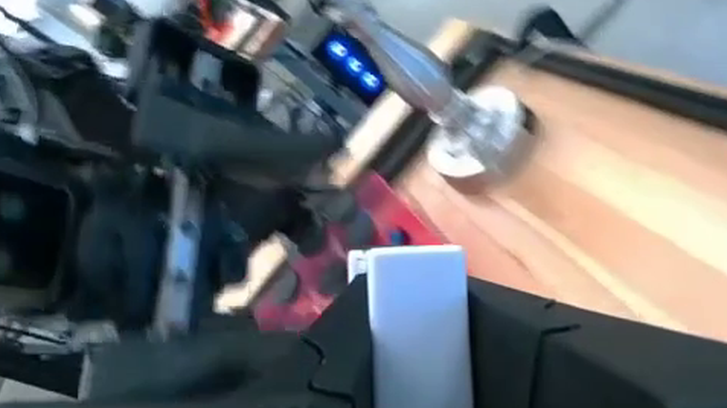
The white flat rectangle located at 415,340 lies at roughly 8.2 cm from the camera.
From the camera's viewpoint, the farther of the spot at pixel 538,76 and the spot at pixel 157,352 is the spot at pixel 538,76.
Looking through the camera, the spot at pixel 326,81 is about 237.4 cm away.
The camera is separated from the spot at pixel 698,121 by 42.3 cm.
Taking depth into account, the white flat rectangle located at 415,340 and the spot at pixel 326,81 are 237.8 cm apart.
